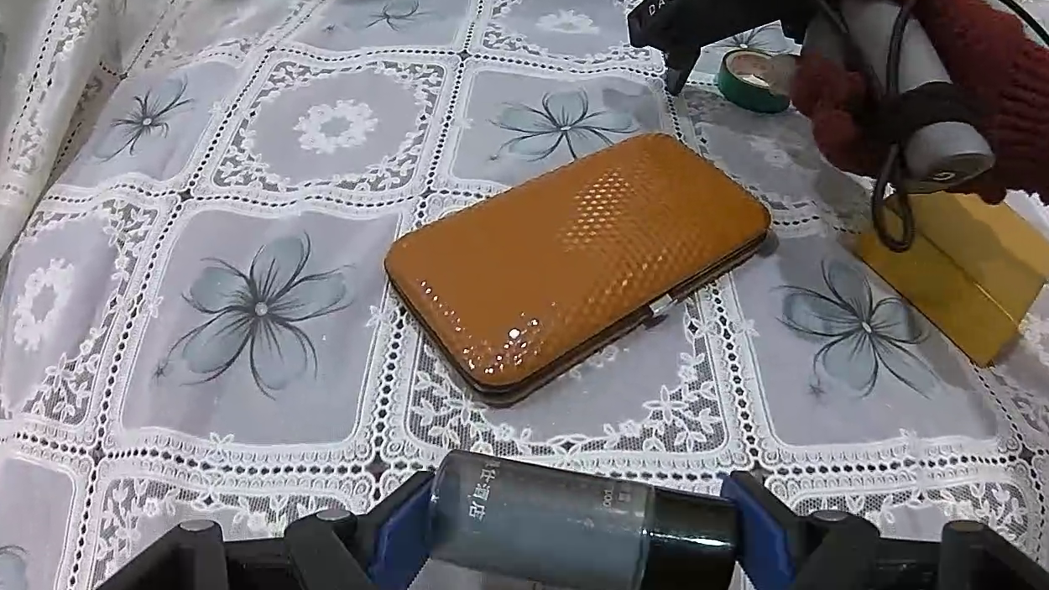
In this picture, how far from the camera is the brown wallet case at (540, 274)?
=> 22.7 cm.
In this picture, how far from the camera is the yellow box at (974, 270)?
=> 23.6 cm.
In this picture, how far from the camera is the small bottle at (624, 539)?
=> 13.0 cm.
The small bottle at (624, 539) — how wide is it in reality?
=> 2.6 cm.
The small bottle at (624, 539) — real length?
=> 6.9 cm.
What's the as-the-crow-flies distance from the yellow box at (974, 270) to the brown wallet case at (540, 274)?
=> 18.7 cm.
